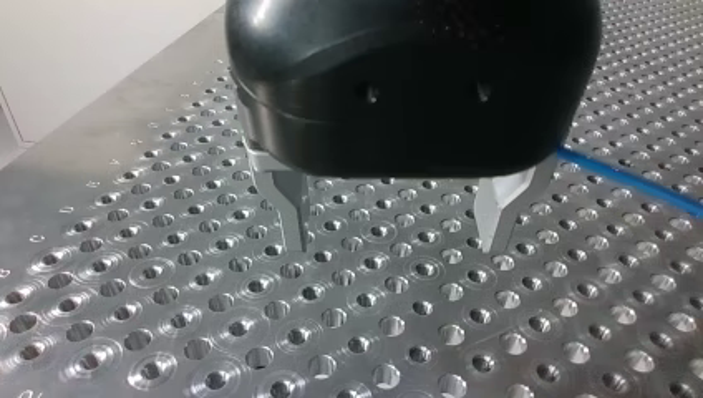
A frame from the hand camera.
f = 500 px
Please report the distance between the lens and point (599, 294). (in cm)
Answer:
~18.6 centimetres
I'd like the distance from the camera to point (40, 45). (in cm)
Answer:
~133.2 centimetres
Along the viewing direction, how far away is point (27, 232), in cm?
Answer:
~20.4 centimetres
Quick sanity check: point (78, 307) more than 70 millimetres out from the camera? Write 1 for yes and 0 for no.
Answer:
1
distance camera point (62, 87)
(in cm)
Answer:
~140.1 centimetres
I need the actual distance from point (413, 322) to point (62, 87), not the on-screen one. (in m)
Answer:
~1.537 metres
